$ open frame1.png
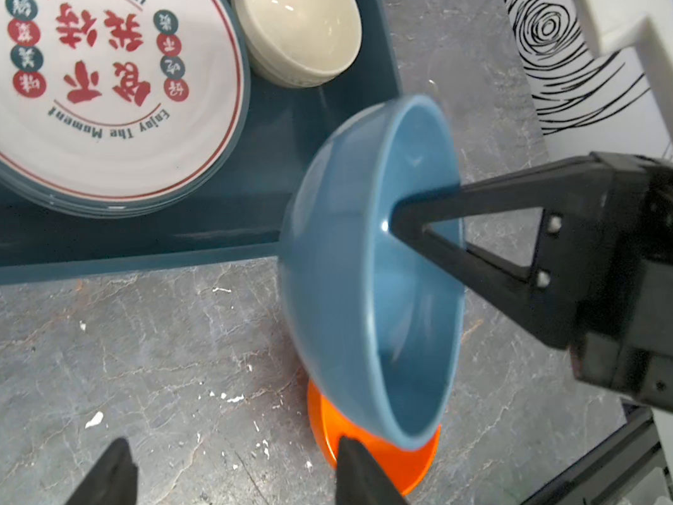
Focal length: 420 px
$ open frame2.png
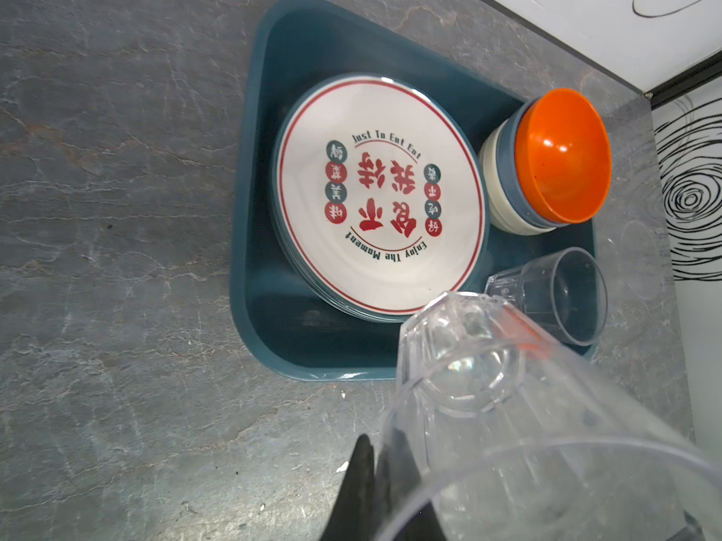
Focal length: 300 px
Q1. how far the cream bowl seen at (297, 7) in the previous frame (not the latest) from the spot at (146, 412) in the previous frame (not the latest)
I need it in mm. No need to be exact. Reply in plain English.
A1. About 332 millimetres, straight-line.

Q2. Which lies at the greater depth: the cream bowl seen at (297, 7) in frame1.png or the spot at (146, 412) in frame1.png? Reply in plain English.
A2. The cream bowl seen at (297, 7) in frame1.png.

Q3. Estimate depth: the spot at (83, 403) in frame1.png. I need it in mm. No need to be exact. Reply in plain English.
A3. Its depth is about 243 millimetres.

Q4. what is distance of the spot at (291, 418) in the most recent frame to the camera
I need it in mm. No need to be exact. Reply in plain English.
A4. Roughly 246 millimetres from the viewpoint.

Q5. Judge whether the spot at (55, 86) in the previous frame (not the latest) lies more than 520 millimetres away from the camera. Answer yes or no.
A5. No

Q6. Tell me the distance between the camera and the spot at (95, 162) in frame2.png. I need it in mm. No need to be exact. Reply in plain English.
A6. Somewhere near 224 millimetres.

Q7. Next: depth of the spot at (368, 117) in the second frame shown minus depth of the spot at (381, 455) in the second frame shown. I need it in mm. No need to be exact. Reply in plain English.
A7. 189 millimetres.

